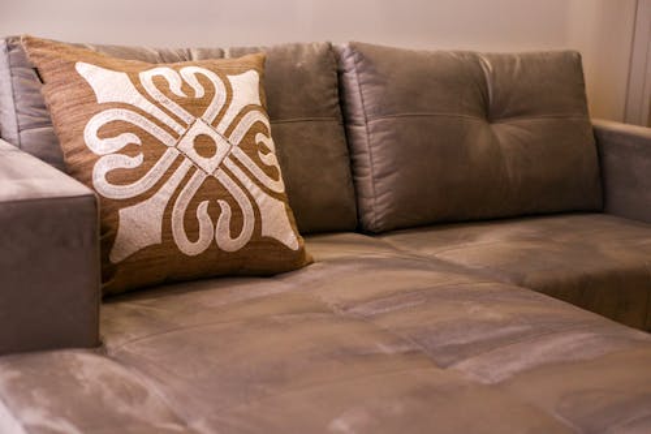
Query: Depth of the gray back cushion at (465, 134) from the viewer?
A. 3.39 meters B. 2.14 meters C. 5.37 meters
Result: A
Query: Depth of the surface at (625, 159) from the viewer?
A. 3.59 meters B. 1.83 meters C. 0.93 meters
Result: A
Query: Depth of the decorative pillow on armrest at (171, 164) from the viewer?
A. 2.69 meters B. 1.61 meters
Result: A
Query: Depth of the surface at (110, 280) from the viewer?
A. 1.26 meters B. 2.64 meters
Result: B
